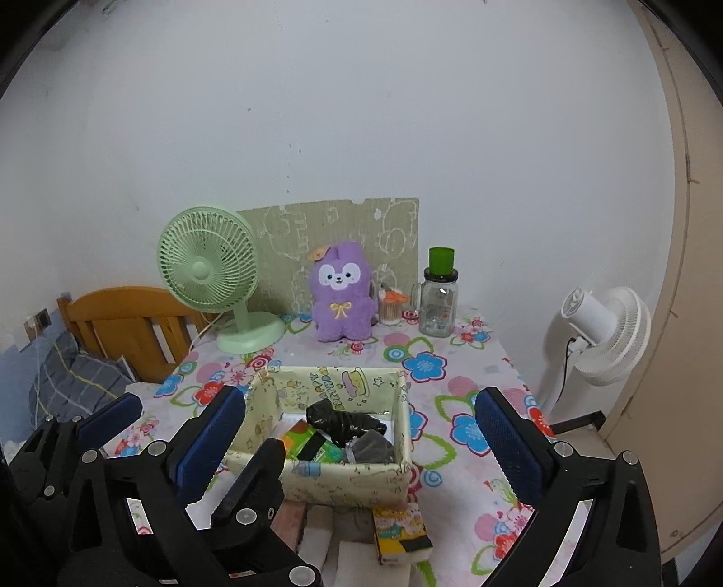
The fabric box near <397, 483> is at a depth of 23cm.
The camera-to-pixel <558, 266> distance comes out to 65cm.
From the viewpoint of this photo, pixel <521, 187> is 57cm away.
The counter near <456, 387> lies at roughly 45cm from the camera.
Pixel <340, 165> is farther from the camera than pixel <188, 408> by 16cm.
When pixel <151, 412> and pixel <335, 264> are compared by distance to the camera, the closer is pixel <151, 412>.
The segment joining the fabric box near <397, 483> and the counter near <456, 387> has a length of 25cm.
